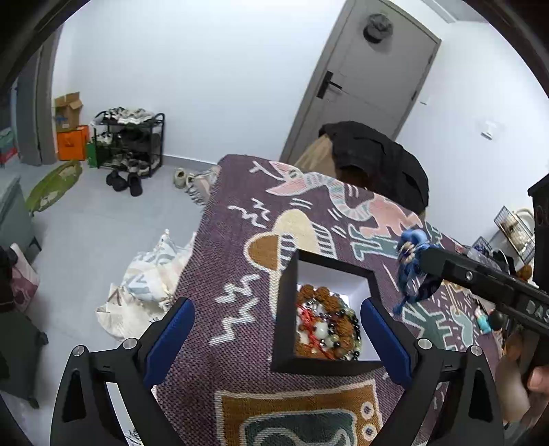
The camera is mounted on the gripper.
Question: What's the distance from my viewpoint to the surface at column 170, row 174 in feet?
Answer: Seen from the camera, the surface at column 170, row 174 lies at a depth of 5 ft.

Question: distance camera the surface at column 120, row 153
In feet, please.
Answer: Relative to the camera, the surface at column 120, row 153 sits at a depth of 4 ft.

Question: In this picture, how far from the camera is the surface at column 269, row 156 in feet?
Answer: The depth of the surface at column 269, row 156 is 5 ft.

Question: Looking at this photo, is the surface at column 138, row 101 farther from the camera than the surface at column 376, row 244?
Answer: Yep.

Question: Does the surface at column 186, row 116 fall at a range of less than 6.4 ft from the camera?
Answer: Yep.

